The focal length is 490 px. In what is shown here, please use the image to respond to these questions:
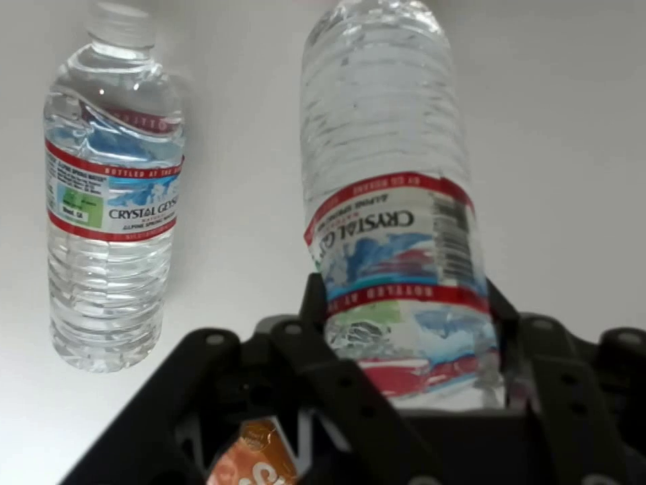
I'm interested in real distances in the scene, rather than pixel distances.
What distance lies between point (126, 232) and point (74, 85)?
0.066 metres

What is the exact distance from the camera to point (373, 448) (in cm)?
7.6

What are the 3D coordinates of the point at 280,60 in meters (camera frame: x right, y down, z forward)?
(-0.021, -0.092, 0.250)

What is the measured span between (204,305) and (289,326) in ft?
0.741

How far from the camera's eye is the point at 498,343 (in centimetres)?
14.0

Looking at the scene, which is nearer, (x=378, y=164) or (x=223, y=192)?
(x=378, y=164)

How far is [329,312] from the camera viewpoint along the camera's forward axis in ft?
0.480

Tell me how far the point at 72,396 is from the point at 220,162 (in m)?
0.253

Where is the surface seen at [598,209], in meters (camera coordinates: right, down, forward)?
(0.156, -0.018, 0.286)

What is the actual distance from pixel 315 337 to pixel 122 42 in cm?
15.7

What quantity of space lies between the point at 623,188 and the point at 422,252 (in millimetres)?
194

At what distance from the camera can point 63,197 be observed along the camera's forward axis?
0.714ft

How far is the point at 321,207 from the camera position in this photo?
0.166 m

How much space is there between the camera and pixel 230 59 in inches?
9.87

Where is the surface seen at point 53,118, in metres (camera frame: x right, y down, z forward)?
(-0.116, -0.053, 0.208)

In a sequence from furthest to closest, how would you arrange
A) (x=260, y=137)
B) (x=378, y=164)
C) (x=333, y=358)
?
(x=260, y=137)
(x=378, y=164)
(x=333, y=358)

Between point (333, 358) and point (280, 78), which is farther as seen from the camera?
point (280, 78)

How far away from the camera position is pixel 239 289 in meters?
0.329

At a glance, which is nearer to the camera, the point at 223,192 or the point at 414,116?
the point at 414,116

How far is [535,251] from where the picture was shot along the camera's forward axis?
303 millimetres

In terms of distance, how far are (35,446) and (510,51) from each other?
19.00 inches

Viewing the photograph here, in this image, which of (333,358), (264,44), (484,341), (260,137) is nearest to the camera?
(333,358)

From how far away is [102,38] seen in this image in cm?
20.1
